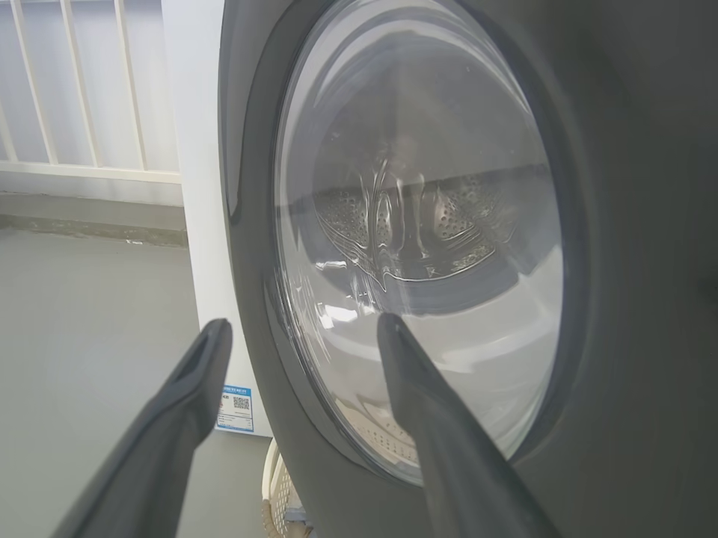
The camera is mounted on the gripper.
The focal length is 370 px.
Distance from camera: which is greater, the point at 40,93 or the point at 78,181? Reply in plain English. Checking the point at 40,93 against the point at 78,181, the farther from the camera turns out to be the point at 78,181.
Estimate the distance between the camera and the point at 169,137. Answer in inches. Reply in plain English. Looking through the camera, the point at 169,137 is about 42.3 inches away.
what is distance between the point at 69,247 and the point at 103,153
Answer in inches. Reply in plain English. From the point at 69,247 to the point at 103,153 it is 12.6 inches.
